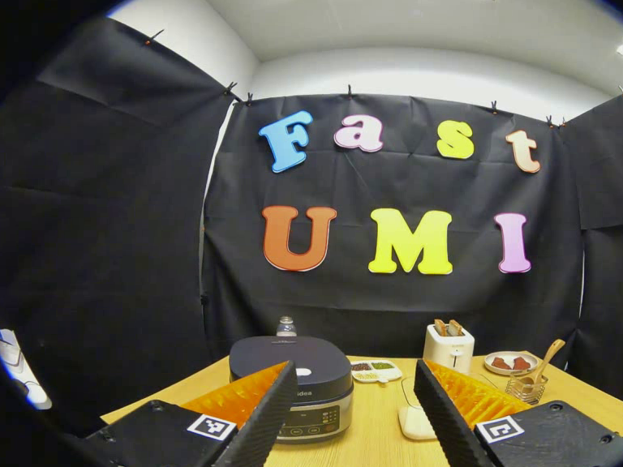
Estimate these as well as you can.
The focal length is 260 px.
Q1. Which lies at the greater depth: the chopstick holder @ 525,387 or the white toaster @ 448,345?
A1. the white toaster

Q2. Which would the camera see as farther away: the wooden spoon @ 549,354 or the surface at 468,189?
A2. the surface at 468,189

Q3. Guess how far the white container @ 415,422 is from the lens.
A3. 34.3 centimetres

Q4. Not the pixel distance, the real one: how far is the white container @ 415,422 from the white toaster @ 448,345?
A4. 24.4 centimetres

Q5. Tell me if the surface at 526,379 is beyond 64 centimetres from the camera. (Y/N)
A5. N

